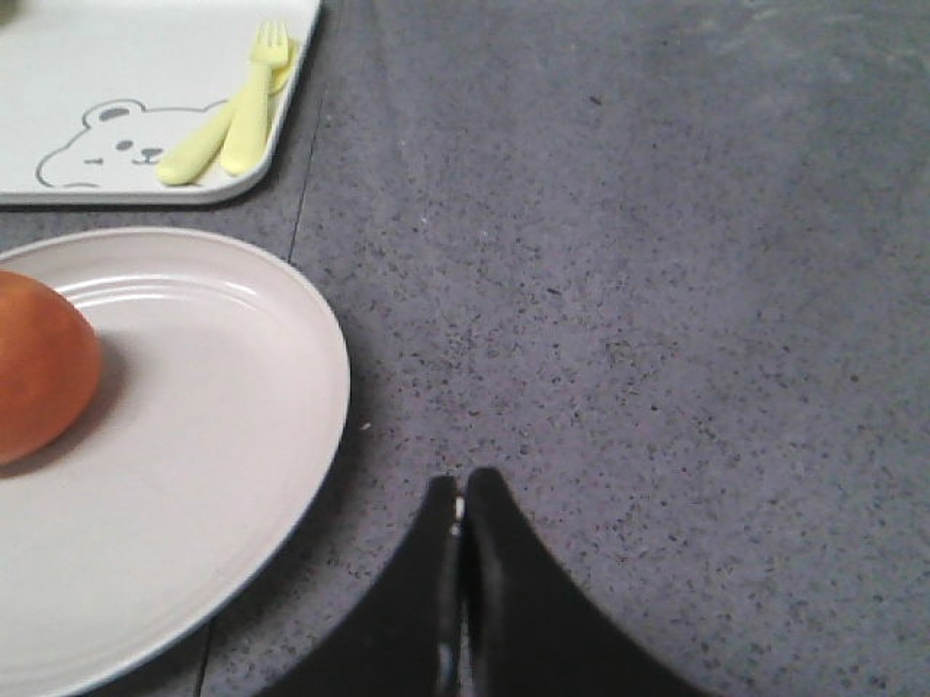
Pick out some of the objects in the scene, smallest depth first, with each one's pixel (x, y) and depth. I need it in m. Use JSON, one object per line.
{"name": "orange round fruit", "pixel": [51, 355], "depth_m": 0.245}
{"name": "white plate", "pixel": [215, 418], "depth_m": 0.277}
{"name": "yellow plastic spoon", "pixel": [188, 160], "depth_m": 0.383}
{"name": "yellow plastic fork", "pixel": [246, 141], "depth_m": 0.391}
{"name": "white bear tray", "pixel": [96, 92], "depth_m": 0.446}

